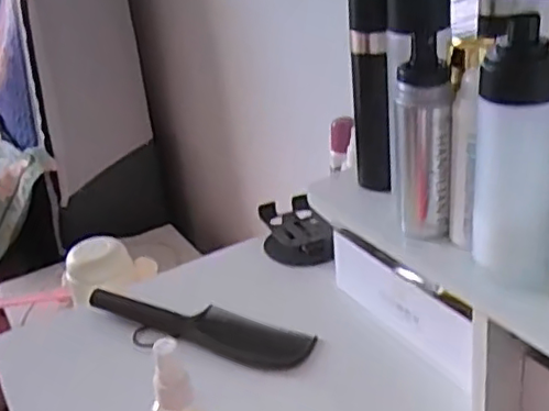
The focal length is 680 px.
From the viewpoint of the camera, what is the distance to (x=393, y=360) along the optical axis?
53.7 cm

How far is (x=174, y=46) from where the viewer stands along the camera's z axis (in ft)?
3.508

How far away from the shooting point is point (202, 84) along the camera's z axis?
103.9 cm

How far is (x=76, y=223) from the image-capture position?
1220 millimetres

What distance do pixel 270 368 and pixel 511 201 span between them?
250 mm

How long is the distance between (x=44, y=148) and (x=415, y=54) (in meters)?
0.858

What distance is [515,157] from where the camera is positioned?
0.384m

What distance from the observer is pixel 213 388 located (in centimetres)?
54.6

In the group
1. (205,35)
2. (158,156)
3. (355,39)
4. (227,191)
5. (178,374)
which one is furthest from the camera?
(158,156)

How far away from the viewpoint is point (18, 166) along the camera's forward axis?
1.097 metres

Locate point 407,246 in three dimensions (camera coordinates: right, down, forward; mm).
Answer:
(94, 29, 483)

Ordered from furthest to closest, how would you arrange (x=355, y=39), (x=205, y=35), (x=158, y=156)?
(x=158, y=156) → (x=205, y=35) → (x=355, y=39)

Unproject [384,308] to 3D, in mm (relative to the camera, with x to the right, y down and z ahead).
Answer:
(90, 85, 563)

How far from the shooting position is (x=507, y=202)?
0.398 m

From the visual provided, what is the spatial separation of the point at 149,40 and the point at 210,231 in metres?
0.340

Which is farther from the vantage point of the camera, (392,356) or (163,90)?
(163,90)

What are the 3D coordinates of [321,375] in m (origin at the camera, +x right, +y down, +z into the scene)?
(0.038, 0.137, 0.550)

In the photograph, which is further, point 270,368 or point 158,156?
point 158,156

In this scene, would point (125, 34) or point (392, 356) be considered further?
point (125, 34)

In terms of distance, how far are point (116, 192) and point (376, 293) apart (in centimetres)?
78.2

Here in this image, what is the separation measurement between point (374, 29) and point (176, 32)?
2.006ft

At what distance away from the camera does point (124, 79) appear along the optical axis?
1210 millimetres

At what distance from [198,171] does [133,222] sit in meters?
0.217
